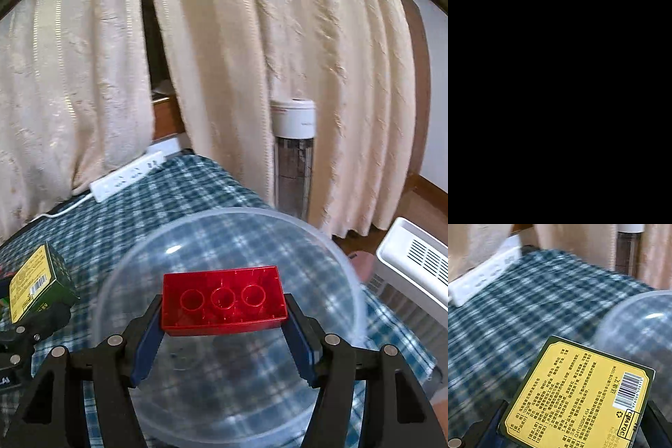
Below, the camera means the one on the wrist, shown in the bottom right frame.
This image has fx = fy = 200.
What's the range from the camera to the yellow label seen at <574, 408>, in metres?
0.092 m.
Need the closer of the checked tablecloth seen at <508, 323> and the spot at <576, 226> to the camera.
The checked tablecloth seen at <508, 323>.
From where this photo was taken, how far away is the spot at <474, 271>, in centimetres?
35.0 cm.
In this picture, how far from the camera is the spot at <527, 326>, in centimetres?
27.6 cm.
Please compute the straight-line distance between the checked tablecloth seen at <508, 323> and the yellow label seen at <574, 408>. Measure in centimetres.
22.0 cm.
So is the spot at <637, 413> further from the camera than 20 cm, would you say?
No.
